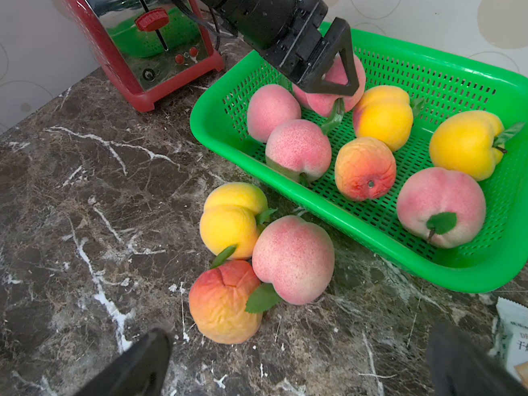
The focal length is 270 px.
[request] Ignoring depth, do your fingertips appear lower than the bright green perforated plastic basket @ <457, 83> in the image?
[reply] Yes
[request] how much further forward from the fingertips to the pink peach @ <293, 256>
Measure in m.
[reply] 0.132 metres
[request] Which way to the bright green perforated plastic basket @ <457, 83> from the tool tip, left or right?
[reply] Right
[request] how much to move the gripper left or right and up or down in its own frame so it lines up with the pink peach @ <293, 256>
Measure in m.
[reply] 0.009 metres to the left; 0.078 metres down
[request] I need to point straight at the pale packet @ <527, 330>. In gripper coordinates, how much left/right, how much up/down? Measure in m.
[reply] 0.208 metres to the right; 0.138 metres down
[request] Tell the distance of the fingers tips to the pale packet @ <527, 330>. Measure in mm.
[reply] 272 millimetres
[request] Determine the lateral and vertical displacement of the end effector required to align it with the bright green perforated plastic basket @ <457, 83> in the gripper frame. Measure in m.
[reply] 0.195 metres to the right; 0.041 metres up
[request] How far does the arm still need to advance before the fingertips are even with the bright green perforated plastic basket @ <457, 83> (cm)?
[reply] 30.1 centimetres
